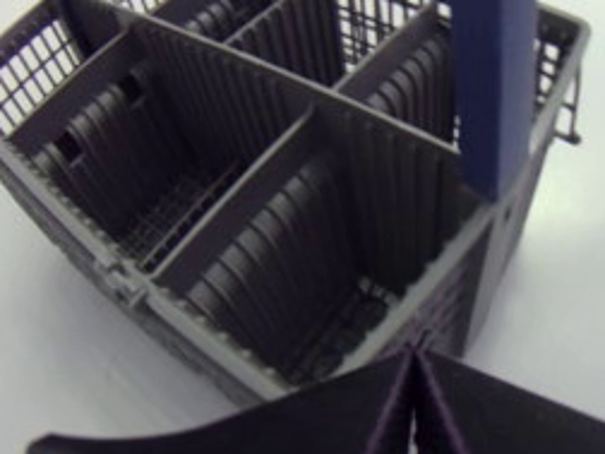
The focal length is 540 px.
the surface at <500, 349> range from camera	21.9 cm.
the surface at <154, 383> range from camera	24.1 cm.
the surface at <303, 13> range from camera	24.0 cm.
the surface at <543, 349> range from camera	21.4 cm.
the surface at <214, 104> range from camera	23.1 cm.
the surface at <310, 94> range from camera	18.5 cm.
